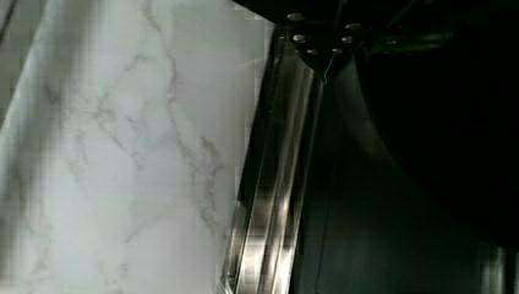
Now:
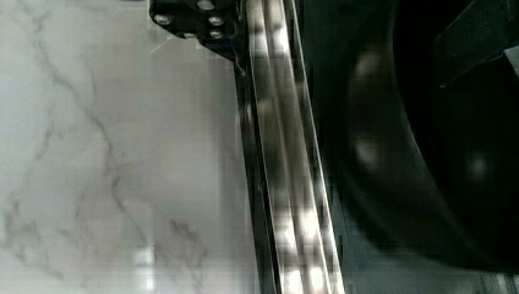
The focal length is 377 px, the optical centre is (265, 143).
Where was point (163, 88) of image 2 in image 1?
[223, 44]
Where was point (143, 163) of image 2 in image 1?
[194, 92]
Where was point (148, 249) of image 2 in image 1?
[180, 150]
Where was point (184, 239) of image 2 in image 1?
[207, 152]
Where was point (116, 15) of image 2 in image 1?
out of view
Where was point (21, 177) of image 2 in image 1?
[114, 79]
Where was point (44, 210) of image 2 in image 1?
[122, 103]
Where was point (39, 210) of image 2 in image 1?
[120, 102]
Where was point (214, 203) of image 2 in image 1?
[238, 136]
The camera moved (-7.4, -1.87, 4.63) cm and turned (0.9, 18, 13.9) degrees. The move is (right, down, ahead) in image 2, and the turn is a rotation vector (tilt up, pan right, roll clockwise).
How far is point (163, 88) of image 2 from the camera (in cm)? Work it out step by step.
Same point in image 1: (223, 44)
Lens distortion: small
Corrected for the turn = (223, 44) rotated by (-0.9, -18, -13.9) degrees = (71, 70)
Shift in x = 71 − 163 = -92 px
Pixels from centre = 71 − 265 = -194 px
Depth = (focal length × move right − pixels from centre × move ahead) ÷ shift = (377 × (-7.4) − (-194) × 4.63) ÷ (-92) = (-2789.8 − (-898.22)) ÷ (-92) = -1891.58 ÷ (-92) = 20.6 cm
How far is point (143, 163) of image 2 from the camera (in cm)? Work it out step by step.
Same point in image 1: (194, 92)
Lens distortion: small
Corrected for the turn = (194, 92) rotated by (-0.9, -18, -13.9) degrees = (49, 128)
Shift in x = 49 − 143 = -94 px
Pixels from centre = 49 − 265 = -216 px
Depth = (focal length × move right − pixels from centre × move ahead) ÷ shift = (377 × (-7.4) − (-216) × 4.63) ÷ (-94) = (-2789.8 − (-1000.08)) ÷ (-94) = -1789.72 ÷ (-94) = 19.0 cm
